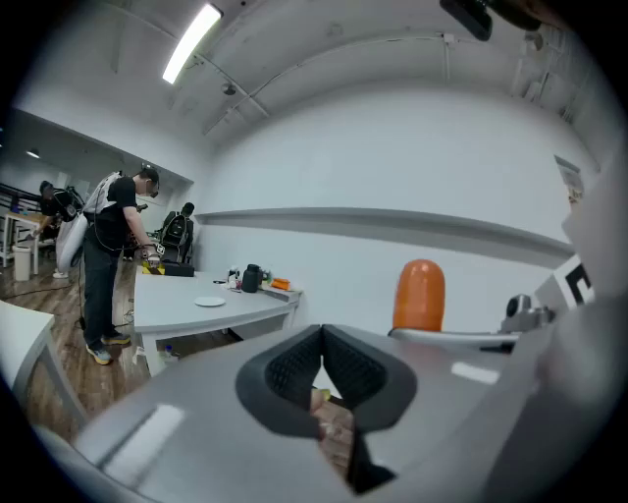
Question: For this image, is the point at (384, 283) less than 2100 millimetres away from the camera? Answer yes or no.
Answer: Yes.

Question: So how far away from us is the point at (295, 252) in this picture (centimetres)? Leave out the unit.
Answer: 124.7

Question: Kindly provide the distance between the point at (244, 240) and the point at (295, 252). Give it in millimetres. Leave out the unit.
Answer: 770

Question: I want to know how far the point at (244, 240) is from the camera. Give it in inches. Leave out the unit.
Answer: 63.9

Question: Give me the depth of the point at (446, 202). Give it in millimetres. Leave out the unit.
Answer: 653

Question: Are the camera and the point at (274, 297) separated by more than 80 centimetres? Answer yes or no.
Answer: Yes.

